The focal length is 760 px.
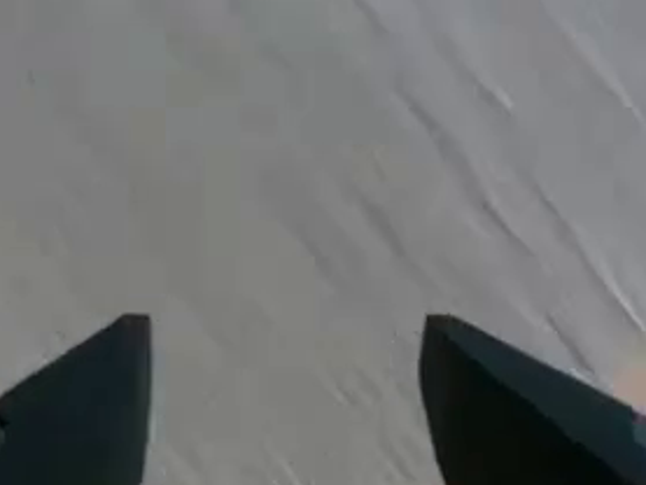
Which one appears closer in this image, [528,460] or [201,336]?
[528,460]

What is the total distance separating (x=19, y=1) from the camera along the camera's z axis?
0.160 meters

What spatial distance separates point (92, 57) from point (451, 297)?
97mm

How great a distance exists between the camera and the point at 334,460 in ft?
0.599

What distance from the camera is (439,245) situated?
0.173 meters

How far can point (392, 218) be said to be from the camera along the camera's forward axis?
17.2 centimetres

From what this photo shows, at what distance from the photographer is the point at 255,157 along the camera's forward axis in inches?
6.61

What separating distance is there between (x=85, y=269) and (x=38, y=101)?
1.56 inches

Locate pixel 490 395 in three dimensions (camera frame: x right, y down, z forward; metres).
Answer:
(0.018, 0.017, 0.087)

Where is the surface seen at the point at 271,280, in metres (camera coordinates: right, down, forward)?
(-0.012, 0.009, 0.173)

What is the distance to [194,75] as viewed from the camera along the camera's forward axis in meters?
0.164

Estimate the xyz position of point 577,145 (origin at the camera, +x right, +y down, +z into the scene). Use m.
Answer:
(0.054, -0.021, 0.170)

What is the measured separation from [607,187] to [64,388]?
0.436 ft

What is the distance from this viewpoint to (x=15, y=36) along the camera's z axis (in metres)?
0.161

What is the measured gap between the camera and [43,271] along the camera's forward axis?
171mm

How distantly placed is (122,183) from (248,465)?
74mm

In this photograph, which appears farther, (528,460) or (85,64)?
(85,64)

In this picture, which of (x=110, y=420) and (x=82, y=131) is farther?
(x=82, y=131)

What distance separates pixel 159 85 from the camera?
0.539ft

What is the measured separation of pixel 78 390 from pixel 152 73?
0.102 metres

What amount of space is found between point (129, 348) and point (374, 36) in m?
0.100
